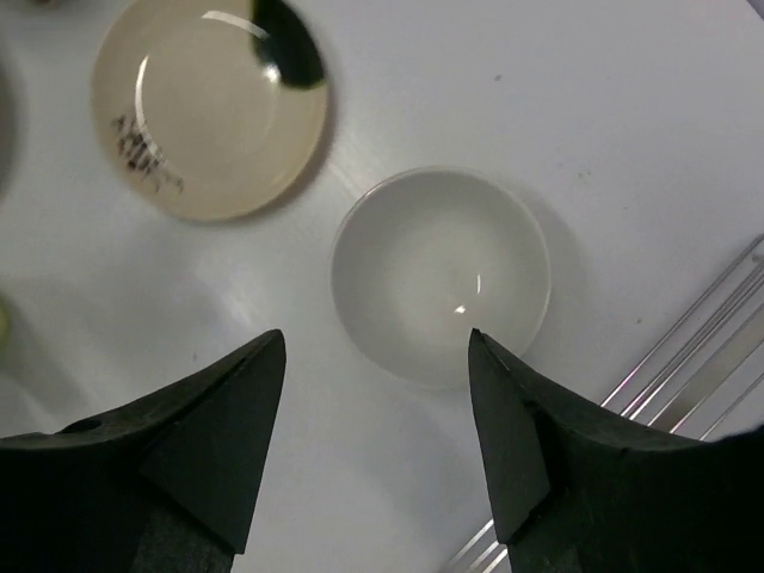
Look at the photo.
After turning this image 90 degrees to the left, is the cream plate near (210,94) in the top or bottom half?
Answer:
bottom
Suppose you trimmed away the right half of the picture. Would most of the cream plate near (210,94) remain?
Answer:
yes
